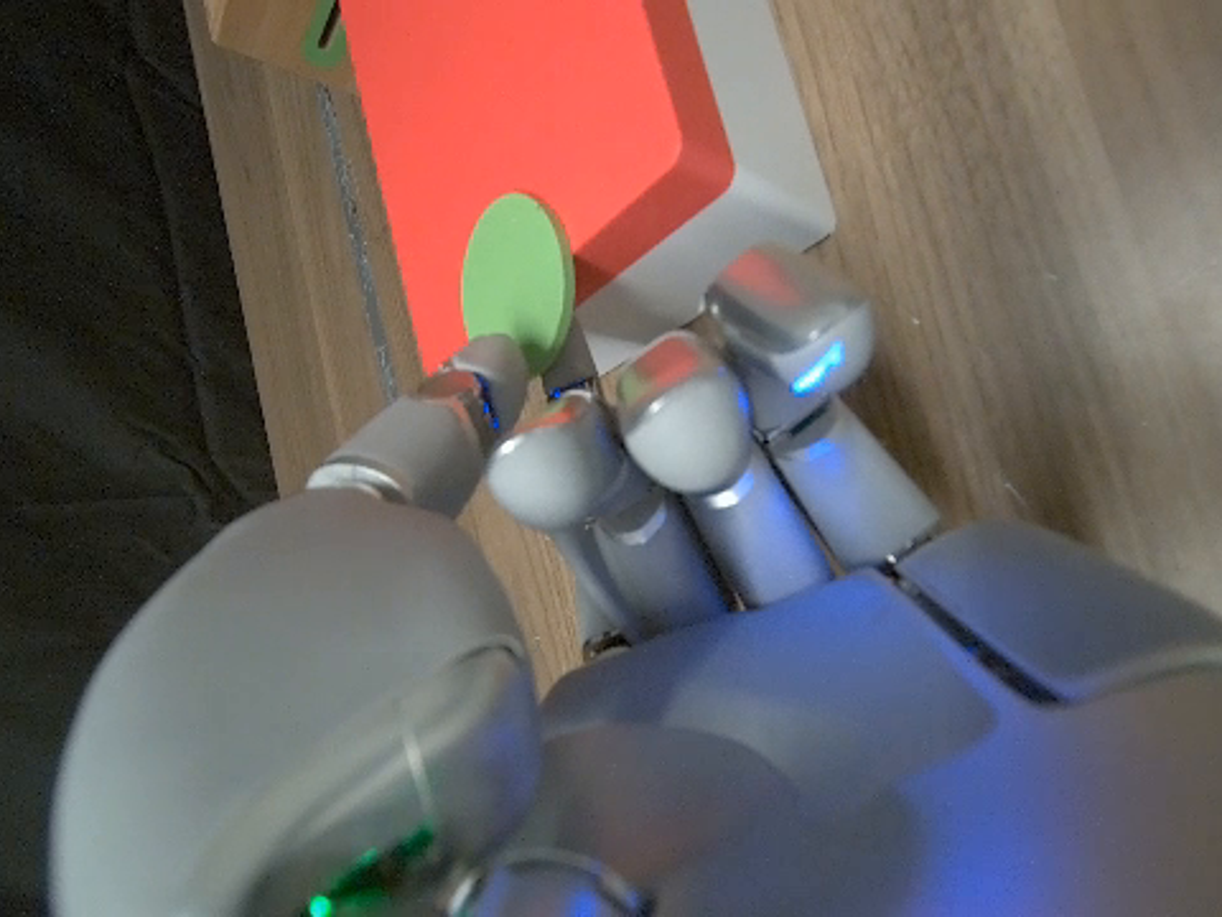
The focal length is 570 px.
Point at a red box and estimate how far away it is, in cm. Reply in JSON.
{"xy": [561, 115], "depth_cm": 15.0}
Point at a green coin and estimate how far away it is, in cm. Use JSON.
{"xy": [515, 271], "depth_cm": 16.1}
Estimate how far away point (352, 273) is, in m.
0.420
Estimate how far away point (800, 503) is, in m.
0.095
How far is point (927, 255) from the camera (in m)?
0.169
